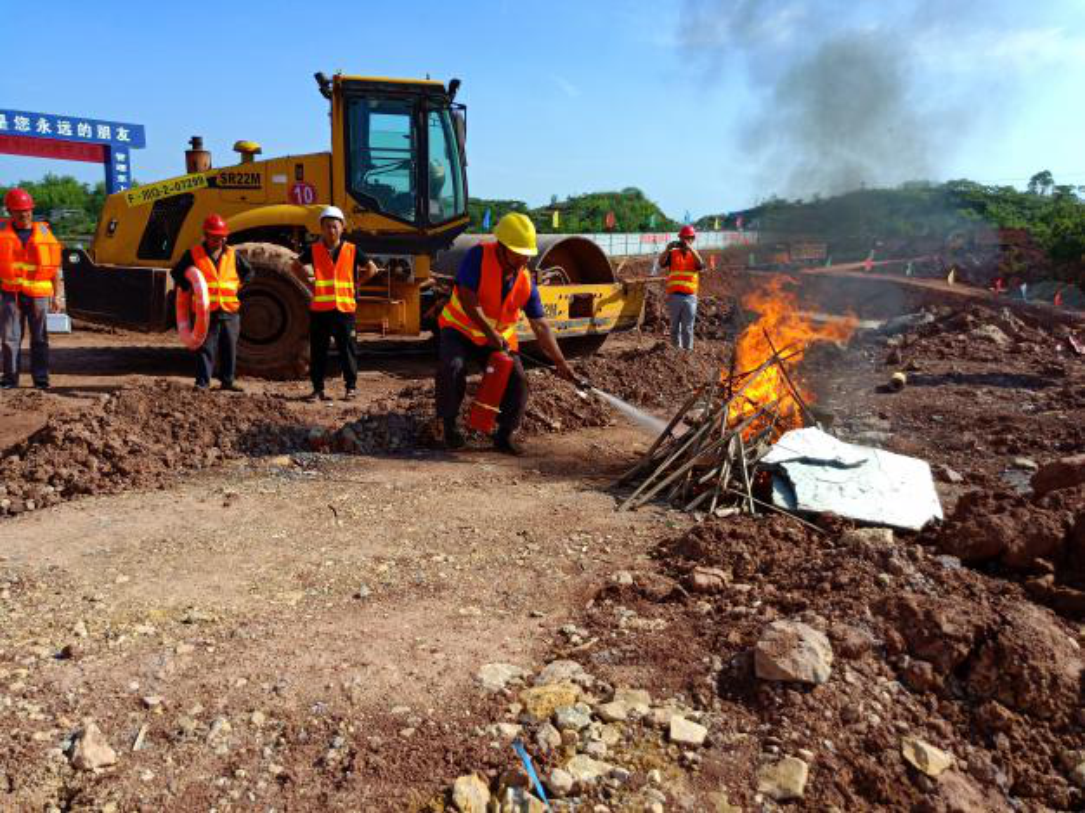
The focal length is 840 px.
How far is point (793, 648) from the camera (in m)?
2.949
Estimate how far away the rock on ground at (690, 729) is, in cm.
274.5
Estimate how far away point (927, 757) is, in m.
2.689
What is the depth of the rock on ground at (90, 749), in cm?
257.2
